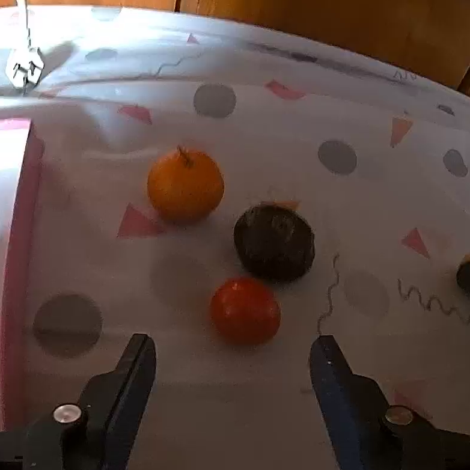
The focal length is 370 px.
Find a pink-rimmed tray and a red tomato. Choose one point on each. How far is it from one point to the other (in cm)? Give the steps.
Pink-rimmed tray: at (23, 241), depth: about 14.8 cm
Red tomato: at (245, 310), depth: about 15.2 cm
Offset across the image: about 10.4 cm
Depth offset = 15.2 - 14.8 = 0.4 cm
Distance = sqrt(offset across the image^2 + depth offset^2) = sqrt(10.4^2 + 0.4^2) = 10.4 cm
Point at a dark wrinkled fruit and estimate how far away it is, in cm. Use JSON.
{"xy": [274, 242], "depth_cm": 17.9}
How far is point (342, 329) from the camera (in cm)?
18.0
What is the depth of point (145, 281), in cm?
16.9
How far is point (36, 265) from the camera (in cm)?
15.8
